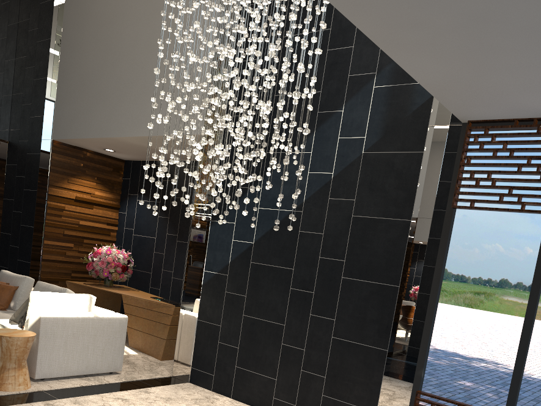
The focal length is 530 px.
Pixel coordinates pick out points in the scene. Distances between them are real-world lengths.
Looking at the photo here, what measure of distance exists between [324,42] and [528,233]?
8.60 ft

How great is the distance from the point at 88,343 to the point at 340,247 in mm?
2809

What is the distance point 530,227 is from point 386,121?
5.05 feet

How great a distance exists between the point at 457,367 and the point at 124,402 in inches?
118

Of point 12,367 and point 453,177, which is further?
point 12,367

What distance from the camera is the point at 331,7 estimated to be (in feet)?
17.7

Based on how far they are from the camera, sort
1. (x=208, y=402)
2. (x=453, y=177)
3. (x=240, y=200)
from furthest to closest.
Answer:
(x=240, y=200)
(x=208, y=402)
(x=453, y=177)

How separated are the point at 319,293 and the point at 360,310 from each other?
470 mm

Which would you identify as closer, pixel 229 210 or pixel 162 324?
pixel 229 210

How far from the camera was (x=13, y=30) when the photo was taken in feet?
30.2

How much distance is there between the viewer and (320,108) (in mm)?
5282

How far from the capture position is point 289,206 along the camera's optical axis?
17.4 feet

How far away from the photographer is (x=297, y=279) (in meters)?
5.09

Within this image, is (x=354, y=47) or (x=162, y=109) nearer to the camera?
(x=354, y=47)

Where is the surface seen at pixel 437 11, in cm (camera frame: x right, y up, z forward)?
(78, 87, 274)

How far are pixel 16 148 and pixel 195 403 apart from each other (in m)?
5.88

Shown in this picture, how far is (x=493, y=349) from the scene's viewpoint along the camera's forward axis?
387cm

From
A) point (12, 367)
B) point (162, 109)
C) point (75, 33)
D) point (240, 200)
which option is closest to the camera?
point (12, 367)

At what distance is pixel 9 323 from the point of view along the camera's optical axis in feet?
18.4

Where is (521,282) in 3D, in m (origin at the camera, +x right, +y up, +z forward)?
(1.85, -0.58, 3.86)

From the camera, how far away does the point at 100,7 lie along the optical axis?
7.83 meters

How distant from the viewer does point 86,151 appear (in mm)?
8646

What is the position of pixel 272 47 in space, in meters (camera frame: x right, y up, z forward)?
(0.01, 1.02, 3.91)
